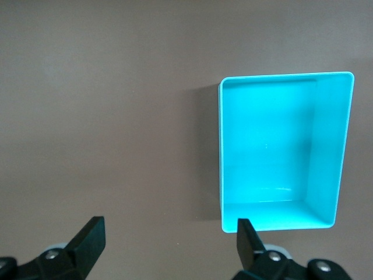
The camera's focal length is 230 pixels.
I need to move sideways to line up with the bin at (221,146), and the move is 0.08 m right.
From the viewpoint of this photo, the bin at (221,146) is 0.44 m away.
